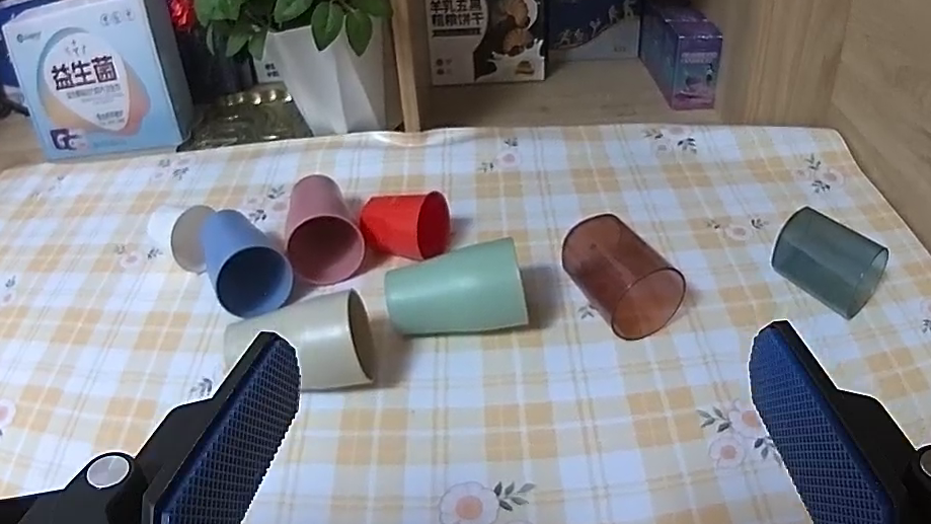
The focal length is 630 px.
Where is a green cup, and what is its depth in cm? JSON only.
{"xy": [469, 291], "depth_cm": 46.8}
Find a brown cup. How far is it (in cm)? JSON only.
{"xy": [627, 282], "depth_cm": 45.7}
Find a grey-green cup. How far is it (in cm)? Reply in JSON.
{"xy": [835, 264], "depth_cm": 48.6}
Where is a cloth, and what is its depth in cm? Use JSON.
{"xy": [554, 488], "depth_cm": 38.2}
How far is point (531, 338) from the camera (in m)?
0.498
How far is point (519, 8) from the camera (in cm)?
88.9
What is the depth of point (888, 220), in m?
0.614
